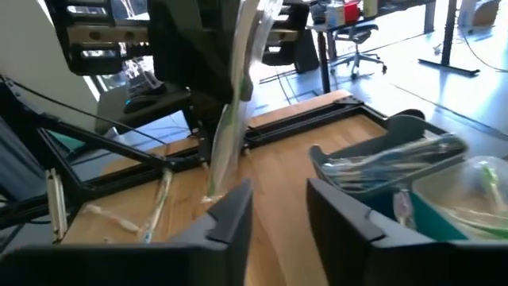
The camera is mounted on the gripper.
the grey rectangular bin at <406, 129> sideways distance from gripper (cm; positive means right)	24.7
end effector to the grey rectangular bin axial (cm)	33.1
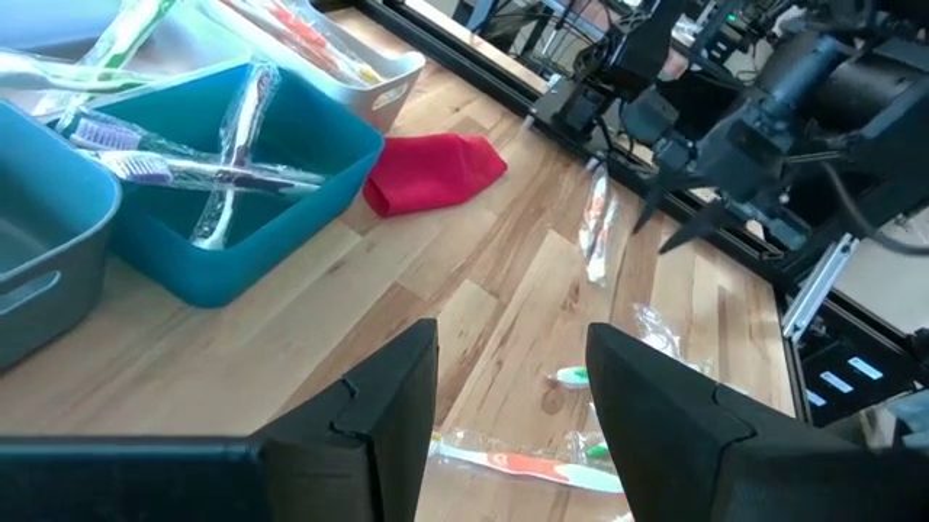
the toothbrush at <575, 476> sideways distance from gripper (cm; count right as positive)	6.4
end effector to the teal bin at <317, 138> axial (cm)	31.1
